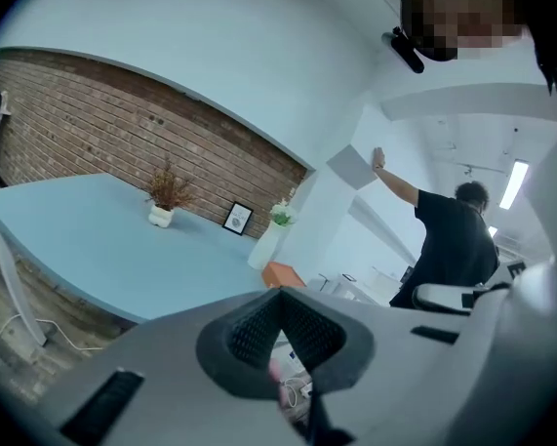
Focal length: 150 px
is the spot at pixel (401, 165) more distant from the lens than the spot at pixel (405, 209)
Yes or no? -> No
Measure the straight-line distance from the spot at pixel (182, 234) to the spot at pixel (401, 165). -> 205.2 cm
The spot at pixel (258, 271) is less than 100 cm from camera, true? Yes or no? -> Yes
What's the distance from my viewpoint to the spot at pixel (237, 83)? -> 63.4 cm
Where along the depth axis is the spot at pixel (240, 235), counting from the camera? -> 100.6 cm
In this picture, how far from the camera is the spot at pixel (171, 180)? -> 51.4 cm
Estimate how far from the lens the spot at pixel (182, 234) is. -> 60.0 cm
